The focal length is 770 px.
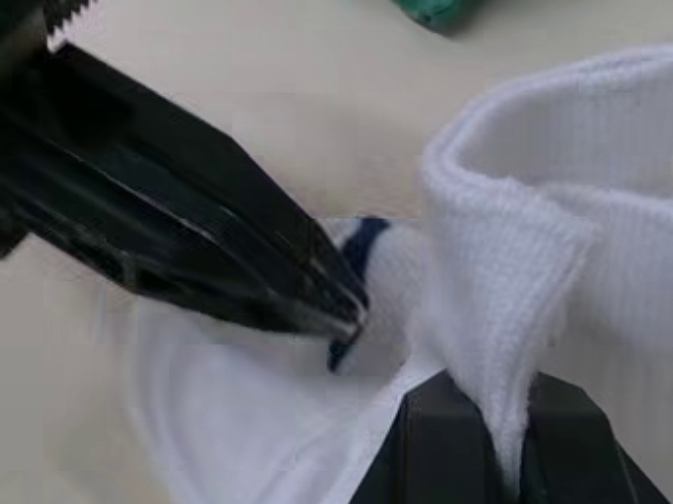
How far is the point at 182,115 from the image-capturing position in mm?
145

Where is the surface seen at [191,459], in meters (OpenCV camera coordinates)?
(-0.034, 0.050, 0.186)

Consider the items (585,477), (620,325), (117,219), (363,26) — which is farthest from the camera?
(363,26)

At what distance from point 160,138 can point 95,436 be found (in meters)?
0.102

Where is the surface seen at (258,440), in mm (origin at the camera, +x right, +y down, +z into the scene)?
(-18, 44, 179)

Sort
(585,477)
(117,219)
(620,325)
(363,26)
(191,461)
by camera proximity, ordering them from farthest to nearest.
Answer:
(363,26) > (191,461) > (117,219) > (620,325) > (585,477)

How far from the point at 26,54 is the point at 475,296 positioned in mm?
96

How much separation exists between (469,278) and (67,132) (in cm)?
8.4

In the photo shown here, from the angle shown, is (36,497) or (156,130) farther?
(36,497)

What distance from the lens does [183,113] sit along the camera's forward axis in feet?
0.479

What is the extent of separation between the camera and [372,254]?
0.190 m

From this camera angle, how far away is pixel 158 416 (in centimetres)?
19.6

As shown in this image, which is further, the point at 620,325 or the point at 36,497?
the point at 36,497

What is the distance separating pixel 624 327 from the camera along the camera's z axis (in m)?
0.093

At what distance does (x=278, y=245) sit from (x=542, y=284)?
0.233 ft

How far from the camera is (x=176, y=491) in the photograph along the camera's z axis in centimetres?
18.5

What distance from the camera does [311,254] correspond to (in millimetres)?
144

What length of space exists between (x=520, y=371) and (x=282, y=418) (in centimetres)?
11.4

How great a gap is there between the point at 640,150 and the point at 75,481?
163 mm

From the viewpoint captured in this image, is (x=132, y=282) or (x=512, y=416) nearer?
(x=512, y=416)

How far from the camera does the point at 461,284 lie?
0.081 meters

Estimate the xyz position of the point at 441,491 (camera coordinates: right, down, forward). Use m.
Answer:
(0.009, 0.020, 0.064)

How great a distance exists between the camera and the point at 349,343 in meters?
0.184
